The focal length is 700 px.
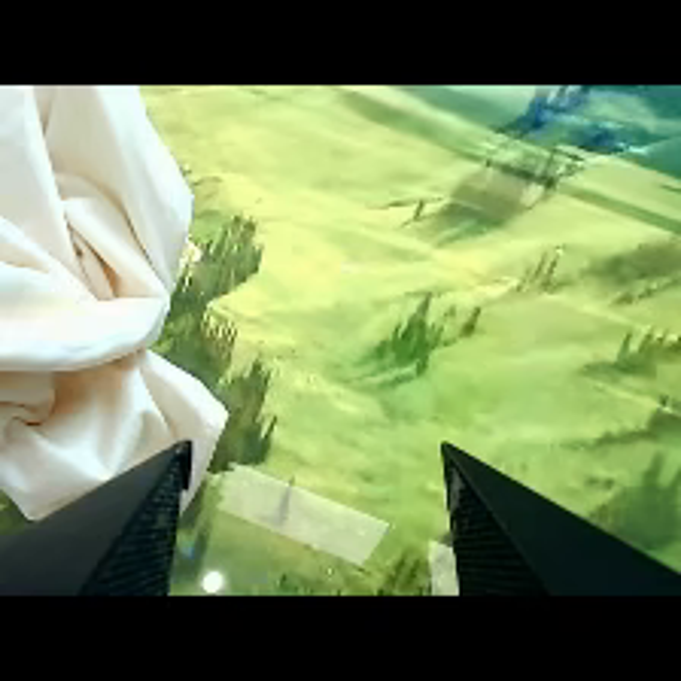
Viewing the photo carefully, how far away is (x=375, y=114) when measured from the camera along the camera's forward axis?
0.412 m

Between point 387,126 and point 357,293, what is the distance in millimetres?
100

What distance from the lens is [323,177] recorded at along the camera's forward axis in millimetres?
419

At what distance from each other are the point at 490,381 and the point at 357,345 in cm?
8.0

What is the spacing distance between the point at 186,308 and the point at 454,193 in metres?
0.172

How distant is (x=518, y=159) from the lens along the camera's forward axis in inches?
15.72

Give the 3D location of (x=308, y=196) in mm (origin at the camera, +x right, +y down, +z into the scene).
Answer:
(7, -109, 420)

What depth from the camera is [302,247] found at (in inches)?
16.50

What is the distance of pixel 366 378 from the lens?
1.342 ft

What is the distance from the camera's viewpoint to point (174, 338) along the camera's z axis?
0.425 metres

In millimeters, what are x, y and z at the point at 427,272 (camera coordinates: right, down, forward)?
(77, -62, 409)

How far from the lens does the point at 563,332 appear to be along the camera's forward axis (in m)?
0.401

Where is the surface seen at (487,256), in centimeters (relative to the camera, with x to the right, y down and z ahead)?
(11.1, -7.0, 40.5)

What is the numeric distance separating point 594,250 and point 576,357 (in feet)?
0.199

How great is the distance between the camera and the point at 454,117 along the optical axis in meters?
0.403

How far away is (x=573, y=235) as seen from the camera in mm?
398

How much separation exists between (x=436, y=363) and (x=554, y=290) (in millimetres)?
79

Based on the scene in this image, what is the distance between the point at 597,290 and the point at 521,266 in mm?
44
